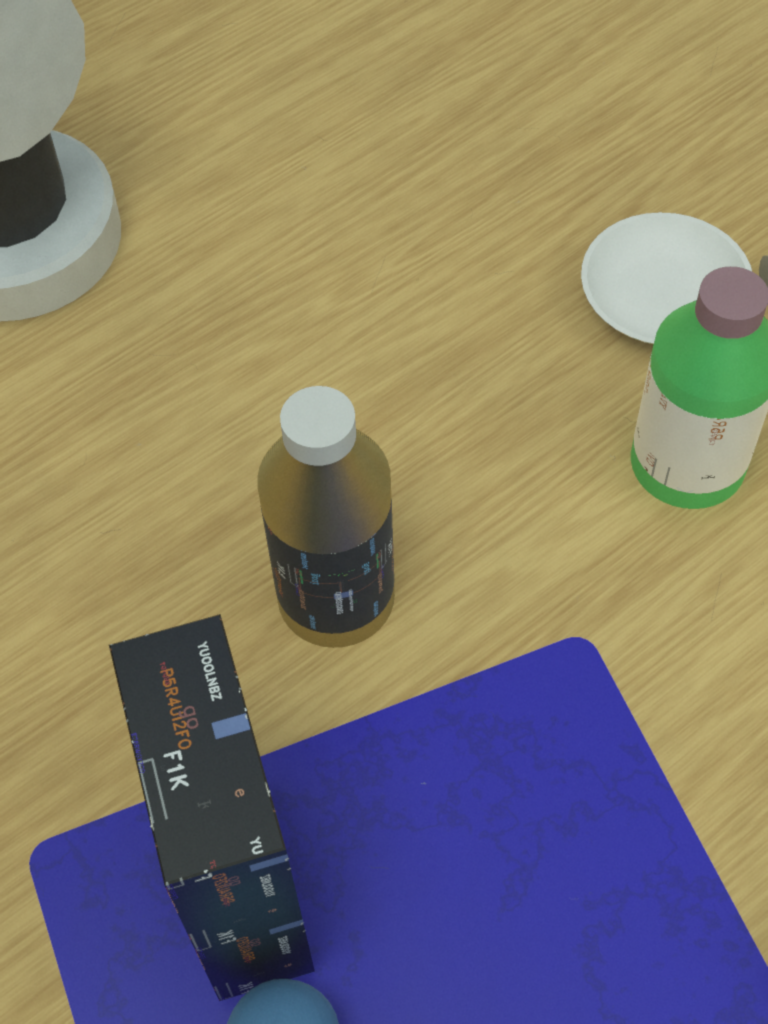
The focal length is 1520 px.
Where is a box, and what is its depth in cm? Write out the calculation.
Location: (211, 806)
Edge pixels: (151, 826), (270, 793)
Size in pixels = √((270 − 151)² + (826 − 793)²) = 123 px
True size ≈ 4.2 cm
Distance = focal length × true size / size in pixels = 1520 × 4.2 / 123 = 51.9 cm
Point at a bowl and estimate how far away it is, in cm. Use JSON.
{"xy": [652, 269], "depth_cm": 83.2}
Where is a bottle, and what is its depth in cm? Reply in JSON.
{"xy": [705, 393], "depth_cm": 67.8}
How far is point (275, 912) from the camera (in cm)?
55.9
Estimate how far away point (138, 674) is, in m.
0.540
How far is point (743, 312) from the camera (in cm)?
65.3
